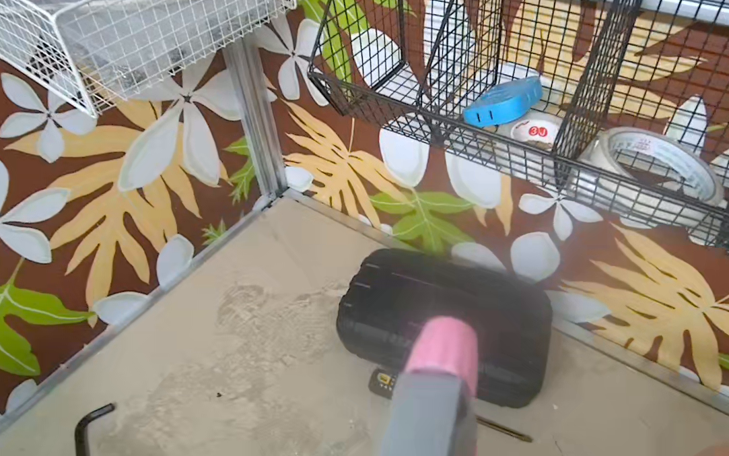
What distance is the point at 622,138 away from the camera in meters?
0.35

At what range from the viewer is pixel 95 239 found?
623 millimetres

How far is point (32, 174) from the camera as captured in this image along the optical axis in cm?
53.8

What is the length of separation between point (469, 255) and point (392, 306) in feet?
0.60

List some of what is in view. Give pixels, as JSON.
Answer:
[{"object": "grey-and-pink nozzle", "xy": [417, 438]}]

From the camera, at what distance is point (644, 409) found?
49.4cm

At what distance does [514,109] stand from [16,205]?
0.54 m

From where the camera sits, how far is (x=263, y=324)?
0.62m

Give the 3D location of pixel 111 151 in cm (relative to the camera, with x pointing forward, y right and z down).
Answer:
(60.5, -32.0, -8.8)

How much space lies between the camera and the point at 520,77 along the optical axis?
0.46 m

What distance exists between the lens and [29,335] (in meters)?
0.59

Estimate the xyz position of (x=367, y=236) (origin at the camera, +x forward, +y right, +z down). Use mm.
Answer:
(724, 8, 14)

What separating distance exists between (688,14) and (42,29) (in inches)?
19.34

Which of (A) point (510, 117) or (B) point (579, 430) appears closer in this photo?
(A) point (510, 117)

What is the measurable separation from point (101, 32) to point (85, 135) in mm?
232

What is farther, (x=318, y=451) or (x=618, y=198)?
(x=318, y=451)

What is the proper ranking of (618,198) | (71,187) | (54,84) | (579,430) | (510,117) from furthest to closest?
(71,187)
(579,430)
(54,84)
(510,117)
(618,198)

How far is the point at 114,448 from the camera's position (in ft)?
1.69
